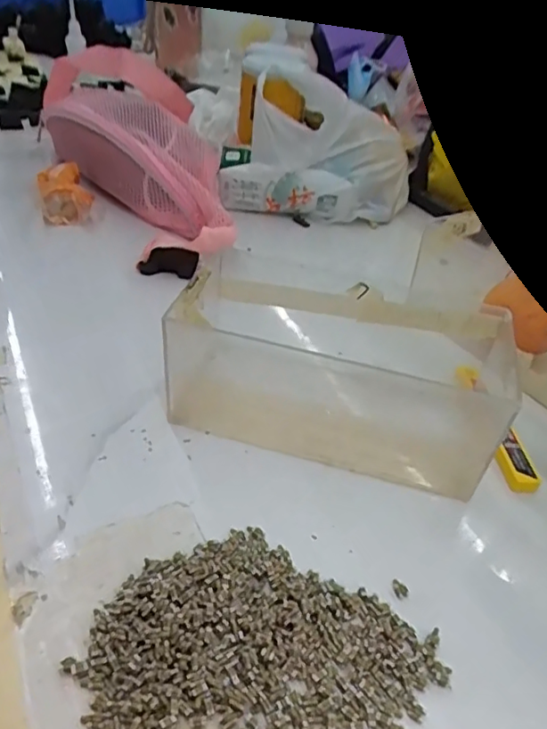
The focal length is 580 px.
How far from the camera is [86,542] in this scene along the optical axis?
0.270m

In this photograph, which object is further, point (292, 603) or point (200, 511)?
point (200, 511)

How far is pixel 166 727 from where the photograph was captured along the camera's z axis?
0.682 ft

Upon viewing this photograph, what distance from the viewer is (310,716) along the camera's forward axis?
216 millimetres

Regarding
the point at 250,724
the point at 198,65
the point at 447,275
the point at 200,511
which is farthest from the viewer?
the point at 198,65

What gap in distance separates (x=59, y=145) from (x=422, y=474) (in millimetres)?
491

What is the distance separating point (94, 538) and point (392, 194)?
1.461 ft

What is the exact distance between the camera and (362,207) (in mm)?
567

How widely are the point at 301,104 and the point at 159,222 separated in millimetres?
188

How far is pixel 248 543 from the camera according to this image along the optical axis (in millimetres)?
273

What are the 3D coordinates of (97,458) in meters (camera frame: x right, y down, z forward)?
(-0.093, 0.050, 0.309)

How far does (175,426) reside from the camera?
329 millimetres

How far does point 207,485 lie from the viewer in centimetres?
30.2

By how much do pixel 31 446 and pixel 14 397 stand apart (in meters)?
0.045

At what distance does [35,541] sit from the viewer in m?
0.265

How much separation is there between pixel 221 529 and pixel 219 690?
7.6 cm

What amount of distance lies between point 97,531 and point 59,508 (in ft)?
0.076

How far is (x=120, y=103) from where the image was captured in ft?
1.793

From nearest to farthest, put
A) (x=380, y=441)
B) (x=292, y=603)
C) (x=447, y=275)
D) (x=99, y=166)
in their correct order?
(x=292, y=603), (x=380, y=441), (x=447, y=275), (x=99, y=166)

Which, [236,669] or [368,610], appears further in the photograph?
[368,610]

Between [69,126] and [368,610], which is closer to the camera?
[368,610]

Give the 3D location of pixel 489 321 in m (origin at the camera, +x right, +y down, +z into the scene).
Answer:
(0.125, -0.025, 0.338)

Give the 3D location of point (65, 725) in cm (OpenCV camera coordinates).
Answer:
(-7.4, 12.9, 20.8)
